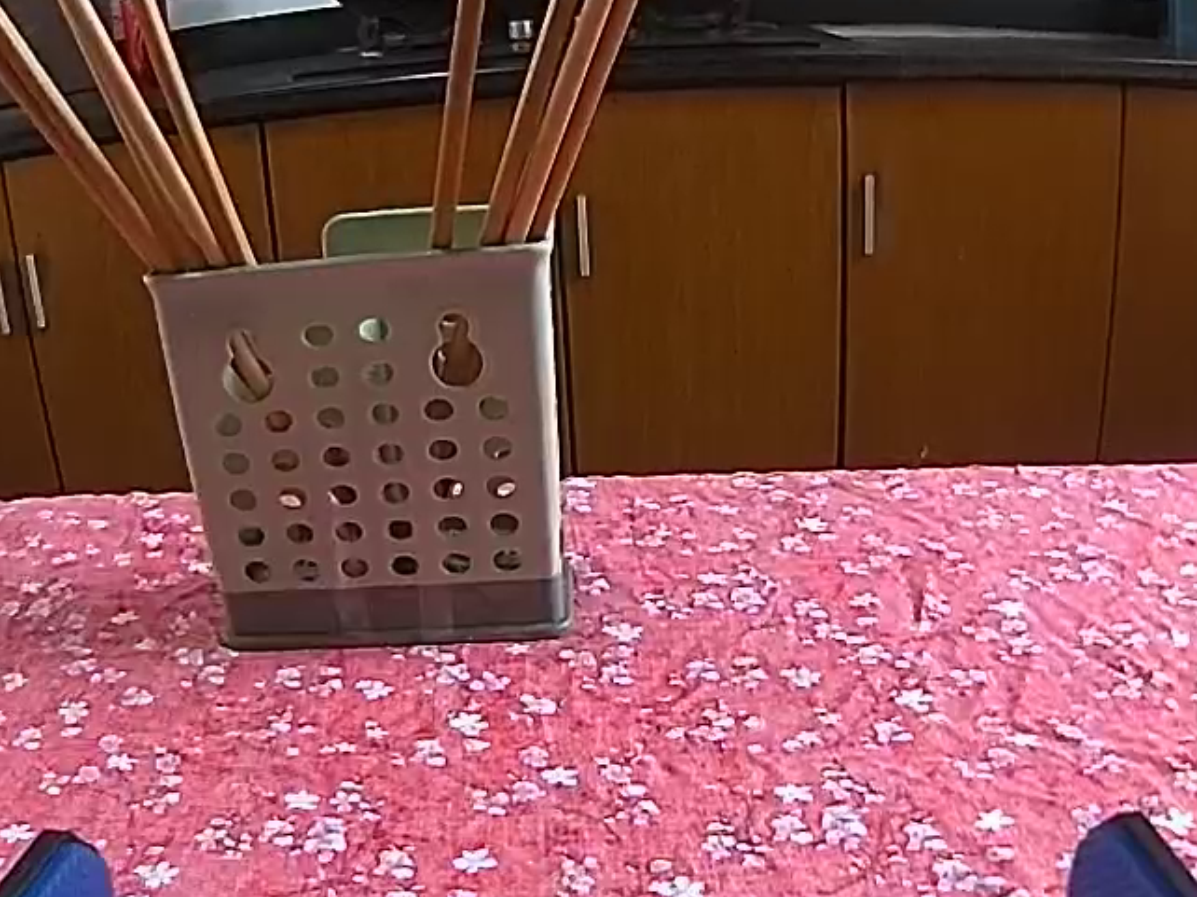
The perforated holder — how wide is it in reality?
Looks like 130 millimeters.
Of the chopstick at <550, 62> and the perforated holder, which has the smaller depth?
The chopstick.
